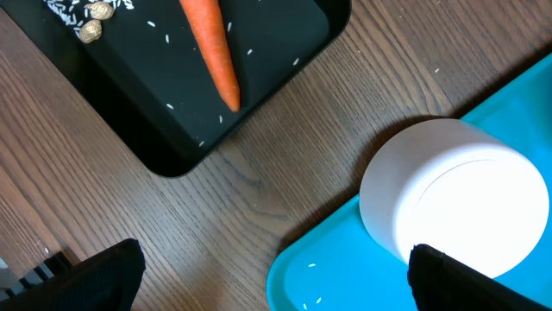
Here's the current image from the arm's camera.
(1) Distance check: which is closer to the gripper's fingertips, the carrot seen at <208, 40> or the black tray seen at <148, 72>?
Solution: carrot
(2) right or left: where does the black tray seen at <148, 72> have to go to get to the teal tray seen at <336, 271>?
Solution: right
